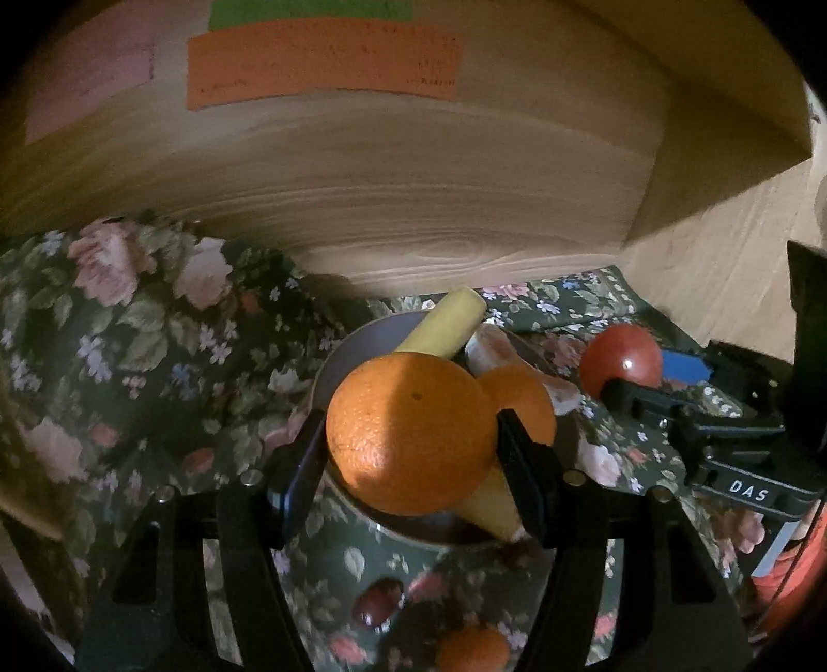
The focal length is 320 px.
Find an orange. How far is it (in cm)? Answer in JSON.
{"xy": [412, 423], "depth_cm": 9.5}
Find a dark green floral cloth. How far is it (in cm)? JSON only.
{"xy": [159, 353], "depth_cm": 13.7}
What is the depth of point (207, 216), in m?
0.196
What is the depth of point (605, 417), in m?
0.233
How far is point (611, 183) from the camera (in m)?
0.296
